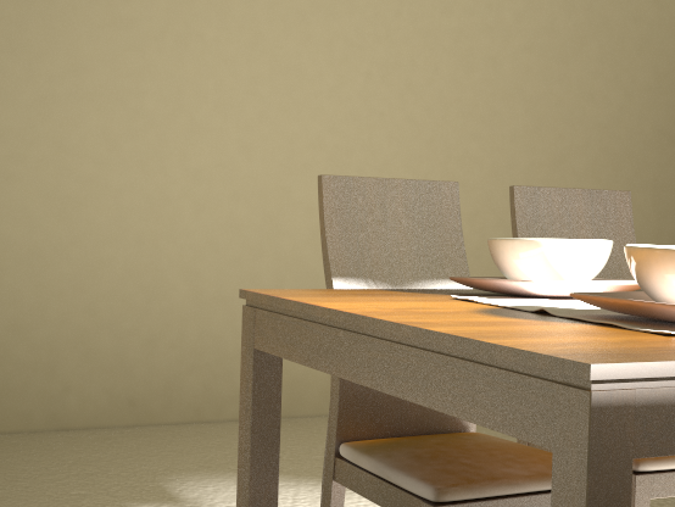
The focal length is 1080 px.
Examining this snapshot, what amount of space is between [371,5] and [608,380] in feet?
13.4

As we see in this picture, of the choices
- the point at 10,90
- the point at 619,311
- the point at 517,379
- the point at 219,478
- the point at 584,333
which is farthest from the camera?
the point at 10,90

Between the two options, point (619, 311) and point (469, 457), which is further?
point (469, 457)

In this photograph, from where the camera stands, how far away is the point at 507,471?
198 cm

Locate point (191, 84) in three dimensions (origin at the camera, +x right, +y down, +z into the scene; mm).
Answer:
(-631, -731, 4655)

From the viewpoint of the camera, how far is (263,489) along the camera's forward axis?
1973 mm

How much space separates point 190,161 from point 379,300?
295 cm

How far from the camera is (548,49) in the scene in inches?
215

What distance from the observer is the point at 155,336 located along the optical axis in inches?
183

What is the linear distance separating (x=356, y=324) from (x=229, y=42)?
3352 mm

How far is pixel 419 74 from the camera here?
5.15 metres

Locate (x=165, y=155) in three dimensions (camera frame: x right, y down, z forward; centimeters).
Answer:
(-74, -42, 462)

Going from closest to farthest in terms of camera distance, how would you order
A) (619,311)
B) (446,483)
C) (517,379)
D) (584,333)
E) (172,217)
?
1. (517,379)
2. (584,333)
3. (619,311)
4. (446,483)
5. (172,217)

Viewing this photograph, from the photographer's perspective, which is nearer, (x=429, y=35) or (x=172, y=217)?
(x=172, y=217)

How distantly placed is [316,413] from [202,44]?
1747 mm

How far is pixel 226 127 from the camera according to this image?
4.74m

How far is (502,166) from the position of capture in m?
5.38

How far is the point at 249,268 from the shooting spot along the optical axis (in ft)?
15.8

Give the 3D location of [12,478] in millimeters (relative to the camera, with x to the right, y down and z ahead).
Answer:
(-1107, 766, 3679)

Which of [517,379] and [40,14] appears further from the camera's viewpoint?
[40,14]

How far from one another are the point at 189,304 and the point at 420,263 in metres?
2.49

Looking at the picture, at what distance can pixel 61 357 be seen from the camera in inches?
176

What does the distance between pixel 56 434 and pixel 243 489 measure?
104 inches
